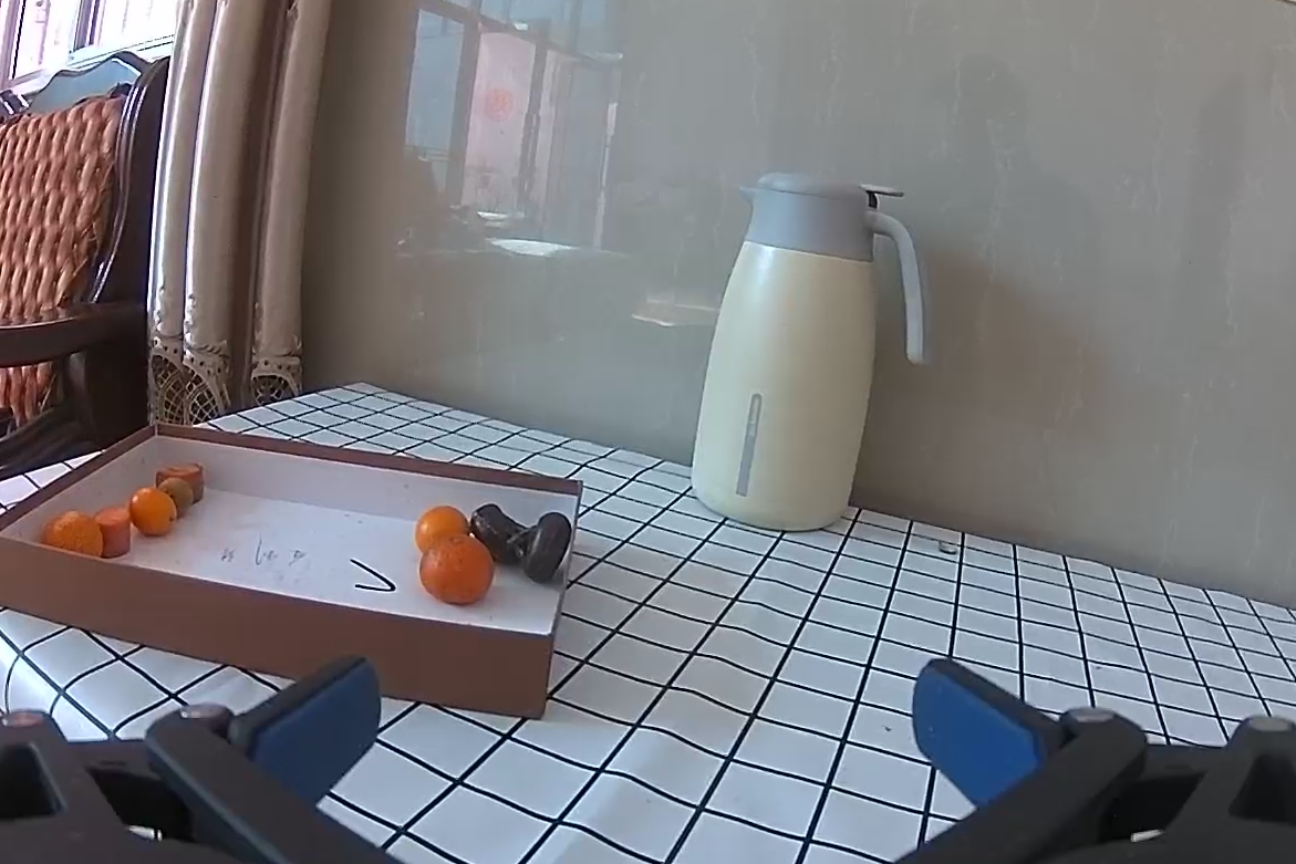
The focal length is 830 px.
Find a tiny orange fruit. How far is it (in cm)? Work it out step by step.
Position in the image: (457, 569)
Opposite edges: (420, 569), (494, 569)
Size in pixels = 494 − 420 = 74 px
Physical size ≈ 4.3 cm
Depth = focal length × physical size / size in pixels = 830 × 4.3 / 74 = 48.2 cm
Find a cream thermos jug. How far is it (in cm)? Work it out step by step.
Position in the image: (789, 370)
Opposite edges: (780, 529), (854, 183)
Size in pixels = √((854 − 780)² + (529 − 183)²) = 354 px
Physical size ≈ 27.7 cm
Depth = focal length × physical size / size in pixels = 830 × 27.7 / 354 = 64.9 cm
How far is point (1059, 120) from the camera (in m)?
0.612
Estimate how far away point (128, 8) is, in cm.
120.7
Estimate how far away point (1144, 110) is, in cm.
57.8
